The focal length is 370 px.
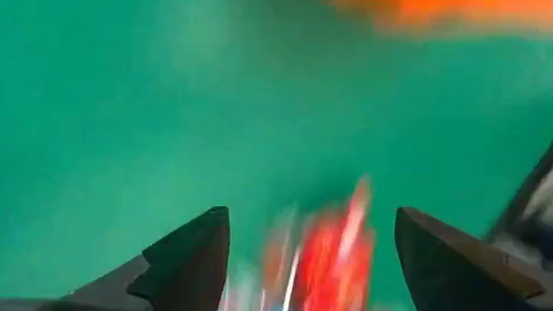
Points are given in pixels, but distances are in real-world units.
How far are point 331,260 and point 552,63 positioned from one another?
0.261 meters

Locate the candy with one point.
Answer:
(310, 286)

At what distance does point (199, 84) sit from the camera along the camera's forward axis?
0.770ft

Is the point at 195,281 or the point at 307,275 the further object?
the point at 307,275

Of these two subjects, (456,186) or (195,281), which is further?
(456,186)

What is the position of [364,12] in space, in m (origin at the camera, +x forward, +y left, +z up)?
(0.253, -0.060, 0.097)

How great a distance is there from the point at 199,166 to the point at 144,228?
0.179 feet

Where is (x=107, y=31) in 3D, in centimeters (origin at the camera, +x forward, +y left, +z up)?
(21.3, 9.5, 7.0)

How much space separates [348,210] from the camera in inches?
11.46

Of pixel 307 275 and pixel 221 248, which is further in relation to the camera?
pixel 307 275

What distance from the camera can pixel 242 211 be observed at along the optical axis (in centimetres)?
26.4

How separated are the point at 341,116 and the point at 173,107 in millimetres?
117

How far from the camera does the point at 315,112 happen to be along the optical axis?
26.3cm

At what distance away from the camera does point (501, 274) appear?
2.56 inches

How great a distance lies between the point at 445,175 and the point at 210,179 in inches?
7.81

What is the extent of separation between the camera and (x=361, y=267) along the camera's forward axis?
0.993ft

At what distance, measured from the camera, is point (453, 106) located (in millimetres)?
300

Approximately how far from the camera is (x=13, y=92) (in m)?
0.206
